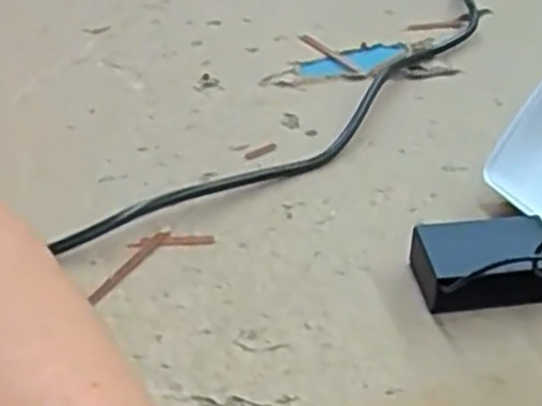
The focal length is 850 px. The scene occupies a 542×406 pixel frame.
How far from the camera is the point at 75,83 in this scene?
0.435m

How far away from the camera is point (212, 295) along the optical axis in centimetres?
30.1

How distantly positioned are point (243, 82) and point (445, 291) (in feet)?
0.611

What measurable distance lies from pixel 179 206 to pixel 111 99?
0.105 meters

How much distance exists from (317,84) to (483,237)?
14.9 centimetres

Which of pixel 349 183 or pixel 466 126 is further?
pixel 466 126

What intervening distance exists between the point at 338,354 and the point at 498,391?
0.171 feet

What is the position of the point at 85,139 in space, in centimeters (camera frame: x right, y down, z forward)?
(-8.3, -2.9, 39.0)

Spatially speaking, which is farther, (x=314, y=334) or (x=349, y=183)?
(x=349, y=183)

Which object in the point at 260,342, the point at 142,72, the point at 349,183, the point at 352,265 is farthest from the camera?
the point at 142,72

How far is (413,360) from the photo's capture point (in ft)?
0.907

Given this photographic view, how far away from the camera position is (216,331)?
0.941ft

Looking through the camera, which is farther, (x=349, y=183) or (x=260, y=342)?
(x=349, y=183)

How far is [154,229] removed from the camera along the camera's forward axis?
327mm

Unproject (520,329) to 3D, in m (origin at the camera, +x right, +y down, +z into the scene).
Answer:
(0.086, 0.044, 0.289)

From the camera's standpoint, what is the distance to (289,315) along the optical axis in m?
0.291

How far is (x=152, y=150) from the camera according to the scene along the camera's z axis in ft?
1.245

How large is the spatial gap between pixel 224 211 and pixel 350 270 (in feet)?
0.194

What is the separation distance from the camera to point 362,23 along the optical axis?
0.487 m

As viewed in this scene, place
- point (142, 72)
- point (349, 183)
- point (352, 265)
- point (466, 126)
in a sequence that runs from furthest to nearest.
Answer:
1. point (142, 72)
2. point (466, 126)
3. point (349, 183)
4. point (352, 265)

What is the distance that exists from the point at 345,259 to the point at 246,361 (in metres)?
0.061

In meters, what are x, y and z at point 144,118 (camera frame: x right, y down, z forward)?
(-0.058, -0.039, 0.400)

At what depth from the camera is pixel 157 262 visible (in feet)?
1.037
